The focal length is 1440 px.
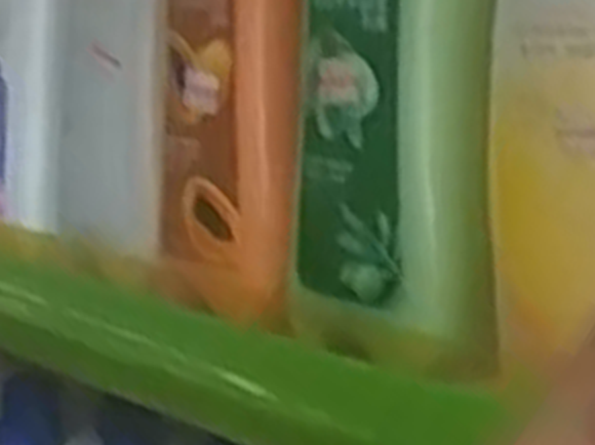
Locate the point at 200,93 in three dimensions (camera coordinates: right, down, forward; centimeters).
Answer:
(-3.9, -5.3, 59.2)

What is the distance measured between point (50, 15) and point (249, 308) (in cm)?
21.4

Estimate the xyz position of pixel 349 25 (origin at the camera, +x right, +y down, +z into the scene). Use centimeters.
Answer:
(1.8, -7.0, 51.2)

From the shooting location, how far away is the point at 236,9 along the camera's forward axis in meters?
0.575

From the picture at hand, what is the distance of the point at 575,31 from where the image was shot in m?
0.435

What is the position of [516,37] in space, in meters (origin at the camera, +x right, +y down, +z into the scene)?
(0.071, -0.060, 0.466)

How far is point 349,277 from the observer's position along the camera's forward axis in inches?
20.45

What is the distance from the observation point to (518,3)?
1.513 feet

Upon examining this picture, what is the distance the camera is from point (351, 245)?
20.36 inches

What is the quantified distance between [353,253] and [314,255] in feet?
0.095

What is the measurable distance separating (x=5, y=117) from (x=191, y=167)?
0.481 feet

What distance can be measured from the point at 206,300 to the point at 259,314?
0.91 inches

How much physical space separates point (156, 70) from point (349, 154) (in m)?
0.147

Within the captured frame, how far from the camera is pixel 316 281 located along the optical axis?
0.548 meters

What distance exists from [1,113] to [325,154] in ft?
0.810

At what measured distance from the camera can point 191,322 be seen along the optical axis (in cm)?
57.0

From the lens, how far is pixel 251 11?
0.579 metres

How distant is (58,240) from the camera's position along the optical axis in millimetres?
710
